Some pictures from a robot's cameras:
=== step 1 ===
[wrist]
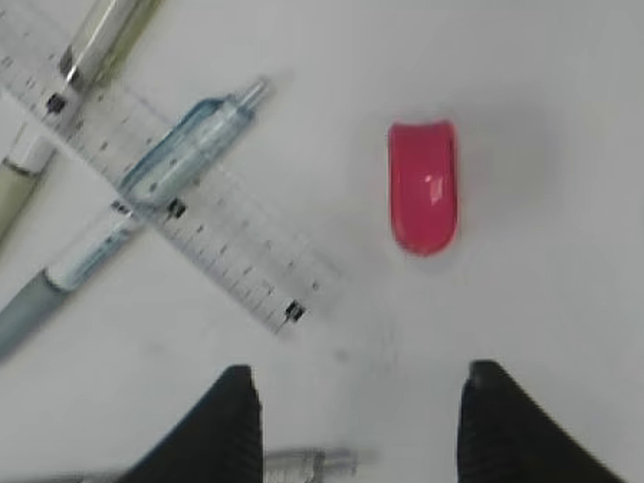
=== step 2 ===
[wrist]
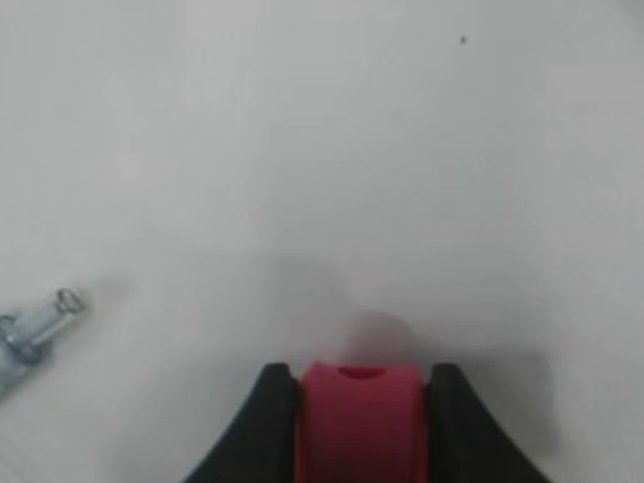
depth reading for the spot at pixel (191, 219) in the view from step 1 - 23cm
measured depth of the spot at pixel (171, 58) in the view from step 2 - 13cm
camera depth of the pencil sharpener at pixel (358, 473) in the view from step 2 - 10cm
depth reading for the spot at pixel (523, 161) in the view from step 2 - 13cm
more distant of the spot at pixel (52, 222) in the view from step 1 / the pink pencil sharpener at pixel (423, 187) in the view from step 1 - the spot at pixel (52, 222) in the view from step 1
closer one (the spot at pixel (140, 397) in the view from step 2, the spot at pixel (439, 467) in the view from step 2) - the spot at pixel (439, 467) in the view from step 2
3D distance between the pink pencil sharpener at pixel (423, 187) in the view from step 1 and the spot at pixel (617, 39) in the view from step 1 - 8cm
